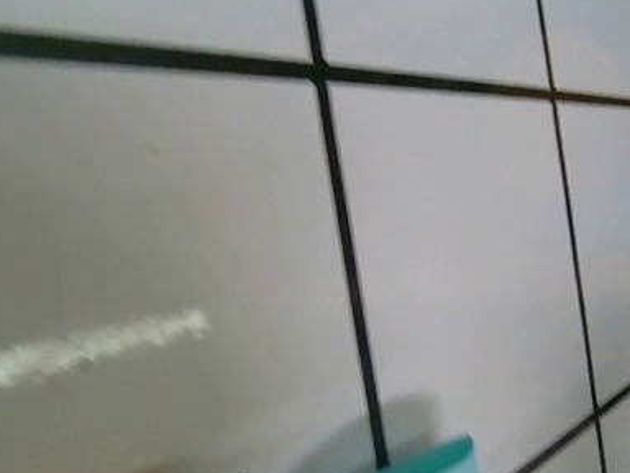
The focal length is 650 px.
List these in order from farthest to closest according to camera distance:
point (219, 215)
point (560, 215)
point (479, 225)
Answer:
1. point (560, 215)
2. point (479, 225)
3. point (219, 215)

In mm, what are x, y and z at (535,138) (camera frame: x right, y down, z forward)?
(64, -28, 186)

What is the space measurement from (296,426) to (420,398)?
0.04 m

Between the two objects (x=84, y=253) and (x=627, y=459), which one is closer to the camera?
(x=84, y=253)

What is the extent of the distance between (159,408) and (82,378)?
0.50 inches

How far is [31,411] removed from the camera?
0.274ft

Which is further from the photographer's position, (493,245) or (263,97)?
(493,245)

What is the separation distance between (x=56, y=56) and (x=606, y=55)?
0.20 metres

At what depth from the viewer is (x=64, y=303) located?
0.09m

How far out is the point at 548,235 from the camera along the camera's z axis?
0.18m

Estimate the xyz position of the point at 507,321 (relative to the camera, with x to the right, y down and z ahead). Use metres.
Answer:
(0.050, 0.022, 0.165)

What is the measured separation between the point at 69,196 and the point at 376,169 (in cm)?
6.5

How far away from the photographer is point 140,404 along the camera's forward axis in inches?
3.68

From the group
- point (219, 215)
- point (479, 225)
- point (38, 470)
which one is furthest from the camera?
point (479, 225)

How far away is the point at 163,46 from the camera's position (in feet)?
0.34

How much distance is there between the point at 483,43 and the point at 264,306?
10.1 centimetres

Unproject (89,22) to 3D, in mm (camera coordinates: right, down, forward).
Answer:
(-32, -30, 96)

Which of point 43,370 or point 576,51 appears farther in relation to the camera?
point 576,51

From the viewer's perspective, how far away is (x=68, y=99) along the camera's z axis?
0.09 meters

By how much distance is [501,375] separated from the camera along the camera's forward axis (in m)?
0.16

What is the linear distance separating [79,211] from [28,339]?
0.73 inches

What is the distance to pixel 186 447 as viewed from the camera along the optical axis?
98 millimetres

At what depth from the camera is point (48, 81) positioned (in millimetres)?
91
